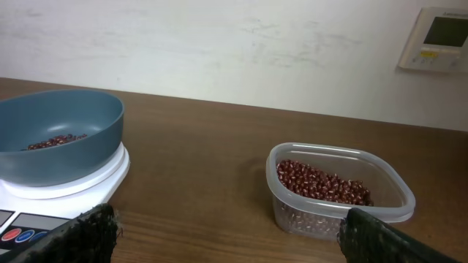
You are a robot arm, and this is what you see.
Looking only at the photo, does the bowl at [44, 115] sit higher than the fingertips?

Yes.

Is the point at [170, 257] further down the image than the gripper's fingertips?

Yes.

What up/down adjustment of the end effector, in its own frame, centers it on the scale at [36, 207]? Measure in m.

The gripper should go 0.119 m down.

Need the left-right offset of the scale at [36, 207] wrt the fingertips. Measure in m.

From here, 0.223 m left.

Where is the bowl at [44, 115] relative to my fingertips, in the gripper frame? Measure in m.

Move 0.280 m left, 0.053 m down and 0.254 m forward.

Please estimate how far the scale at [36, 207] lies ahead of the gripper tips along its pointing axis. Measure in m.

Roughly 0.133 m ahead of the tips.

